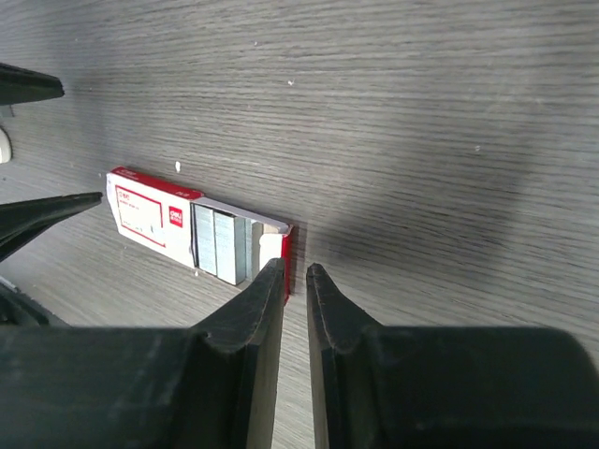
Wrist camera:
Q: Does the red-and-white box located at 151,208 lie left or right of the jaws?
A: Left, as far as I can tell.
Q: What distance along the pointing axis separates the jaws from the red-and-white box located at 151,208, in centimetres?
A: Around 4.9 cm forward.
